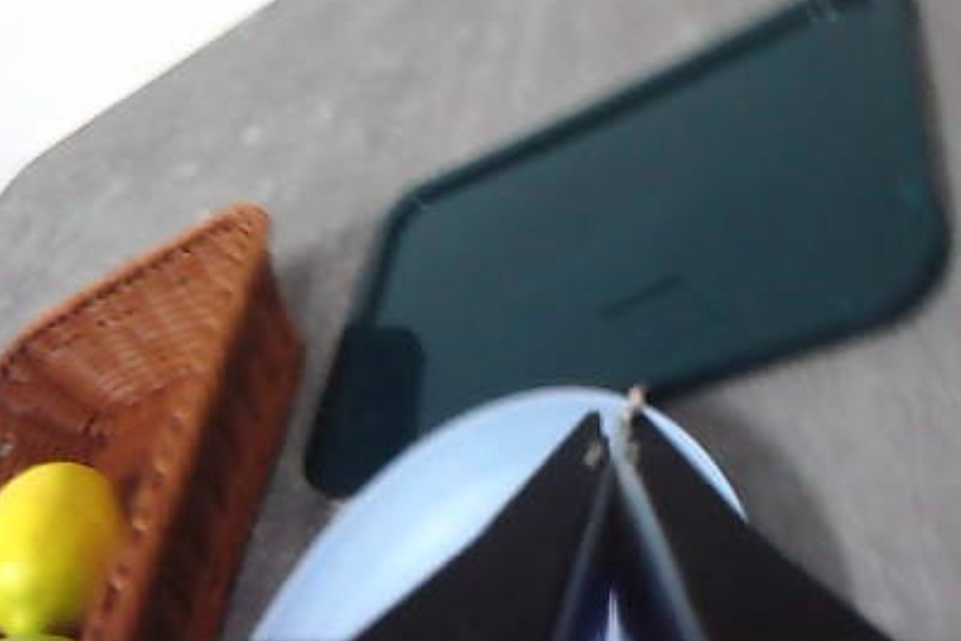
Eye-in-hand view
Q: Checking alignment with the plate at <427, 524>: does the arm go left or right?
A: left
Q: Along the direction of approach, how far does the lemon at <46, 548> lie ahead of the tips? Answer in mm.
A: 235
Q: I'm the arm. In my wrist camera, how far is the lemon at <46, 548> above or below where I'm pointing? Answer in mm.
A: down 187
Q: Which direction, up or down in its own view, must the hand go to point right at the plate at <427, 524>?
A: down
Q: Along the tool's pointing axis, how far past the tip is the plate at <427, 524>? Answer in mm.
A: 197
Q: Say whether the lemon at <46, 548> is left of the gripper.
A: Yes
